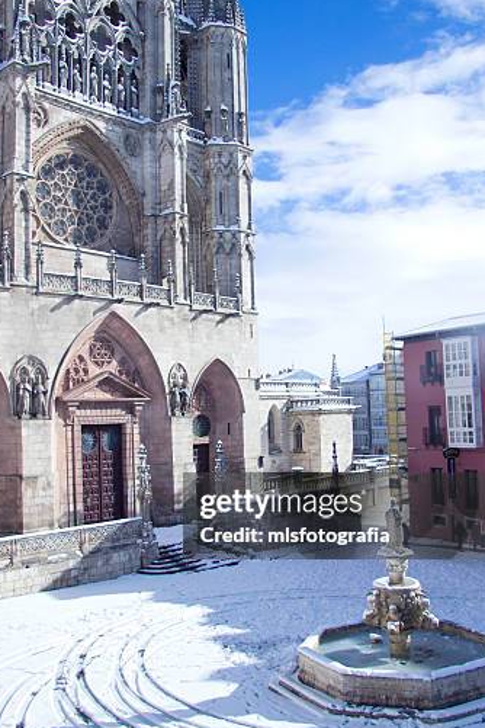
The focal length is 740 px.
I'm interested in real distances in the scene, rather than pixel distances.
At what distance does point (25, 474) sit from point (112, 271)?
8.29 meters

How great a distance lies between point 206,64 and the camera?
114 ft

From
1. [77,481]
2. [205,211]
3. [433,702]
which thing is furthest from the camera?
[205,211]

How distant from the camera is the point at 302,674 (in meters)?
13.0

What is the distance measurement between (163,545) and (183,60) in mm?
23226

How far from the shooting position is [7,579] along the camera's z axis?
2005 cm

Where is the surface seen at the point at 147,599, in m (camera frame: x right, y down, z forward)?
(-2.55, 6.31, 19.72)

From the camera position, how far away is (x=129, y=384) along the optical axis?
28.5 meters

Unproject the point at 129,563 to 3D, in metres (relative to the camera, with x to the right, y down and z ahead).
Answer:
(-3.53, 6.24, 23.06)

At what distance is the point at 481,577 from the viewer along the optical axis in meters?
21.6

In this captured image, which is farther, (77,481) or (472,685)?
(77,481)

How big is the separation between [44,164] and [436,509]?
20.2 meters

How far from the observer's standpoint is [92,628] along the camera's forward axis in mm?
17028

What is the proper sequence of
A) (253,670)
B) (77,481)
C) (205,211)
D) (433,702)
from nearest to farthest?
(433,702) < (253,670) < (77,481) < (205,211)

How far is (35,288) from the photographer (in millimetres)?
25334

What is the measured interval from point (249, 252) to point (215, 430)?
838 centimetres

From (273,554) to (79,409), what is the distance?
8800mm

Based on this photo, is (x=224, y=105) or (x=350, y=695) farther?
(x=224, y=105)

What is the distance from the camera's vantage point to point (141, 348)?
1139 inches

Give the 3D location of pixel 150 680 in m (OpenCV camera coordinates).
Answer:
(-1.70, 5.84, 13.55)

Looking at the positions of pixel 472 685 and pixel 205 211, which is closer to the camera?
pixel 472 685

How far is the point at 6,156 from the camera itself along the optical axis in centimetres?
2568

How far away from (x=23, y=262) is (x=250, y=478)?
13395 mm
